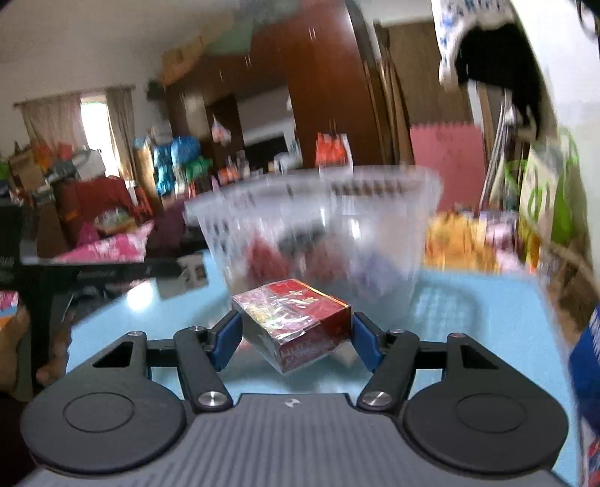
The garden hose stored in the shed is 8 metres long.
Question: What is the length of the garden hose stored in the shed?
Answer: 8 metres

Question: Along the viewing direction, how far away is point column 342, row 117 in feet? No need to be exact.
Answer: 7 ft

Question: What's the extra depth of point column 135, row 194 beyond point column 435, row 110 in feet? No need to be exact.
Answer: 3 ft

Question: At what distance from the camera does point column 452, row 161 appear in feet? No need to be exact.
Answer: 7 ft

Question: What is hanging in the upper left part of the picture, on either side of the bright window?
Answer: Curtains

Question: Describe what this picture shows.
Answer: A black gripper with blue fingertips holds a small red box in front of a translucent plastic basket on a light blue table, in a cluttered room with dark wooden cabinets and a curtained window.

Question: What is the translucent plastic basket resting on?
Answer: A light blue tabletop

Question: From where the camera is, is the red cellophane-wrapped box located at column 297, row 318 the more distant one compared to point column 131, row 340?
Answer: Yes

